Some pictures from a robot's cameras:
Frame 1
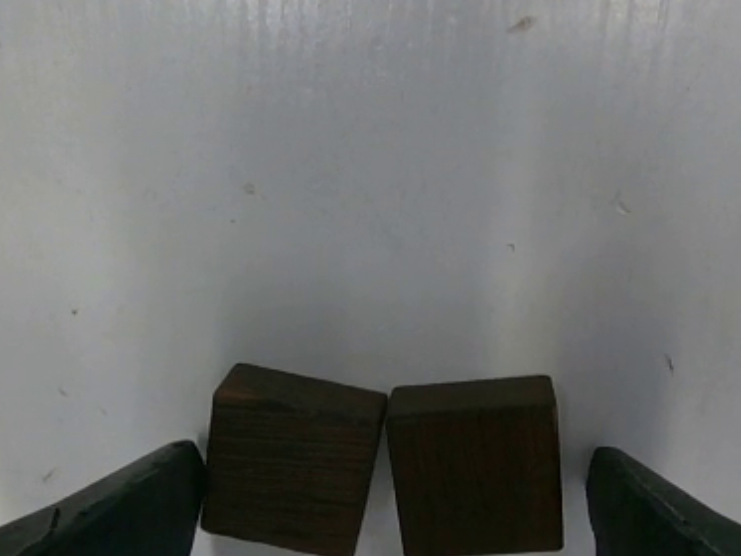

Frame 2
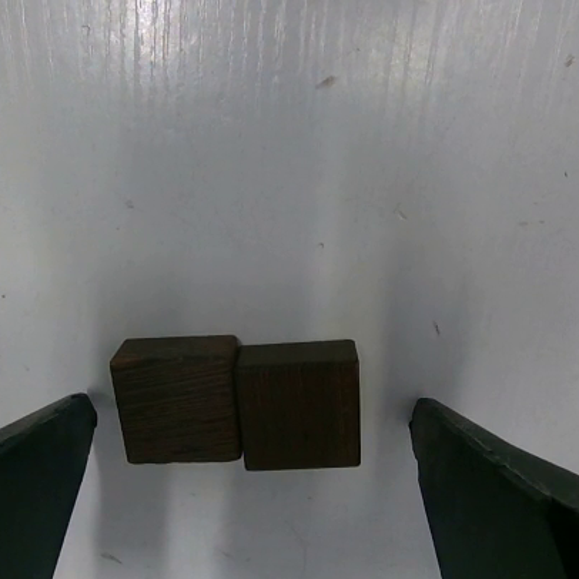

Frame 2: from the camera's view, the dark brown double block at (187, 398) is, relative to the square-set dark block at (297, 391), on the left.
